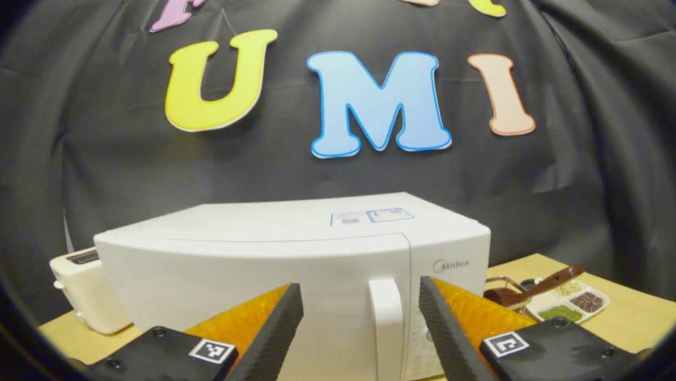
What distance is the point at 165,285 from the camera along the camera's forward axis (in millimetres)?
198

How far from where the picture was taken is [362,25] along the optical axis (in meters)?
0.62

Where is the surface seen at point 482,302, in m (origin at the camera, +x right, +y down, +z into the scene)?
(0.073, 0.069, 0.107)

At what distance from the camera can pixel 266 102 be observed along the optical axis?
23.61 inches

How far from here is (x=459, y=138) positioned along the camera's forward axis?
2.023 feet

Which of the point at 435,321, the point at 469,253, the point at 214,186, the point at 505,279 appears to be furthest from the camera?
the point at 214,186

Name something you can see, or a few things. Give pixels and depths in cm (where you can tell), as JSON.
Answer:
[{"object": "white microwave", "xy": [259, 277], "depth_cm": 19.6}, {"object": "white toaster", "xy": [83, 289]}]

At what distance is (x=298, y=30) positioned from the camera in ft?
2.00

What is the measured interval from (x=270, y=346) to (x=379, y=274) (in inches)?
4.90

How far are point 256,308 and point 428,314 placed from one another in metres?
0.10

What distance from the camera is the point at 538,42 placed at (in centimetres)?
63.8

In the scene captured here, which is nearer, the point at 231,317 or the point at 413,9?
the point at 231,317

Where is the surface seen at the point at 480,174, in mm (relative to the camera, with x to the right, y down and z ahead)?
(386, -41, 615)

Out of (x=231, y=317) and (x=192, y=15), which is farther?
(x=192, y=15)

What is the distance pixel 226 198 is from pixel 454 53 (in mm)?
813

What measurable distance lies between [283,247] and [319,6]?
81.7 centimetres

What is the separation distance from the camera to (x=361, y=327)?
8.00 inches

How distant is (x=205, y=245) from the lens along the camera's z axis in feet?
0.68
